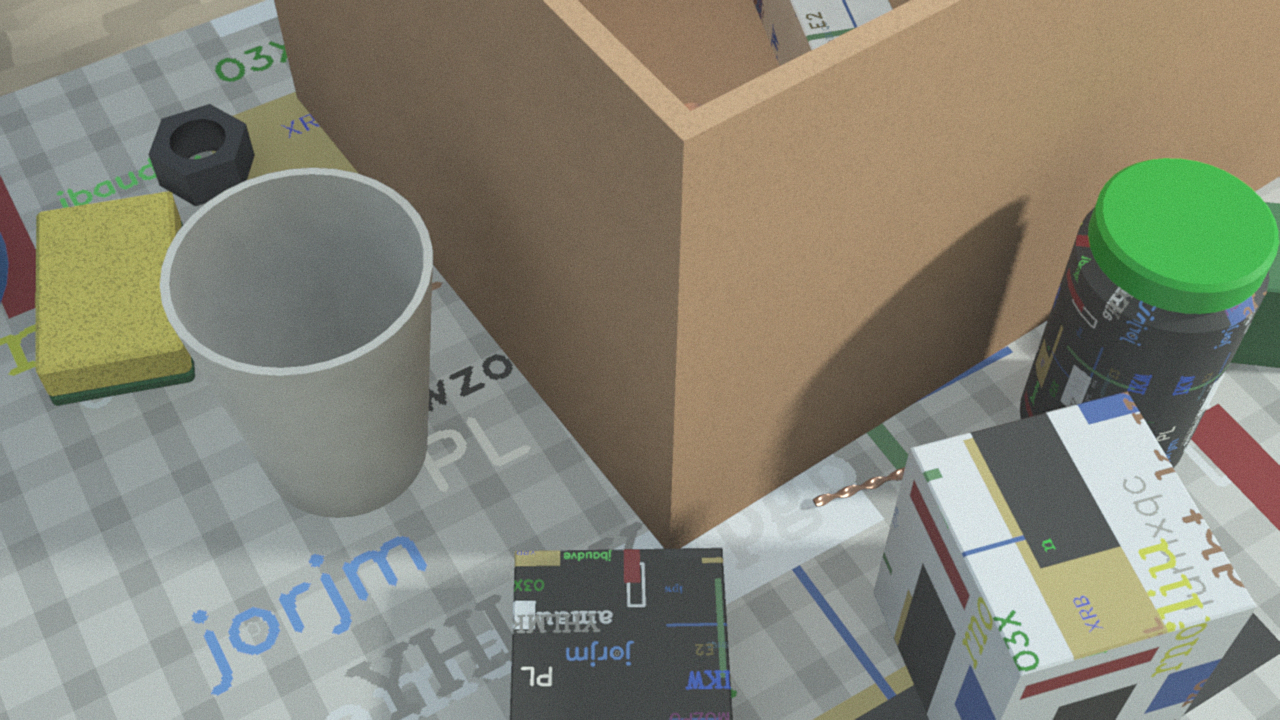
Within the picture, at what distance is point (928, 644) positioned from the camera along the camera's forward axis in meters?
0.528

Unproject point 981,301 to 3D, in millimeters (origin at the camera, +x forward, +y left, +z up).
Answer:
(599, -131, 23)

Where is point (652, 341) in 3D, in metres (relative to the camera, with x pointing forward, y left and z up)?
(0.497, -0.004, 0.006)

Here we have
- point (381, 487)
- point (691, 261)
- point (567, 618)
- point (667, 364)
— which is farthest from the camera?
point (381, 487)

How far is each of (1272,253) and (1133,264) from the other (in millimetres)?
47

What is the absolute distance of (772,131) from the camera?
0.432 metres

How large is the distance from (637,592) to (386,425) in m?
0.106

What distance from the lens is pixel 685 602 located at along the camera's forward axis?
1.787 ft

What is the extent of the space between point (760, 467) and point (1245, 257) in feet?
0.606

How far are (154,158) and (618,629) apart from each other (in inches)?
12.17

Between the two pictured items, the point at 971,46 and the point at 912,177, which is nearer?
the point at 971,46

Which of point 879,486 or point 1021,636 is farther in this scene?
point 879,486

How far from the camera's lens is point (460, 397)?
24.80 inches

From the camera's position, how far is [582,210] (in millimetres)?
494

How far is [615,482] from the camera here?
1.968 feet

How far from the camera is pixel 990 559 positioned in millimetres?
474

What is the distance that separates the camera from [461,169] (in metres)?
0.577
